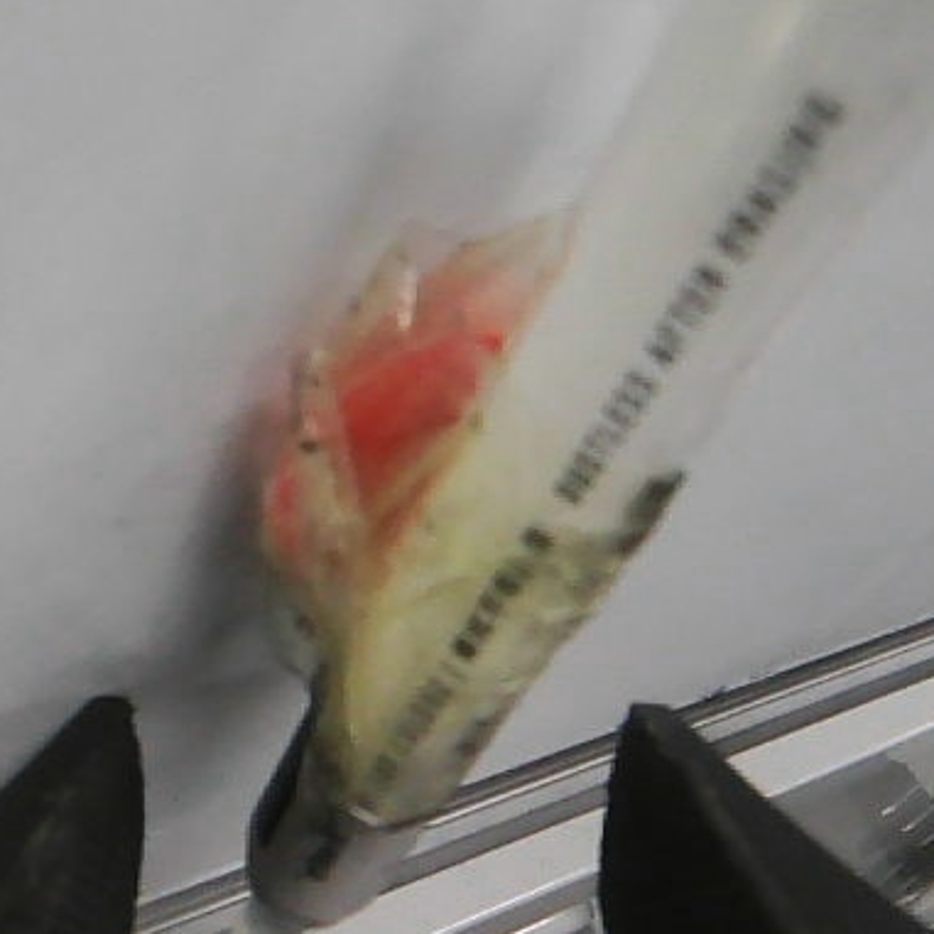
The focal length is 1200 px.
In the tool frame, the red blob at (403, 405) is offset from the fingertips by 0.2 centimetres right, 4.3 centimetres up and 1.4 centimetres back.
The lateral offset of the marker at (670, 315) from the gripper fingertips is 1.7 centimetres right.
In the camera picture, the jaws need to travel toward the marker at (670, 315) by going up.
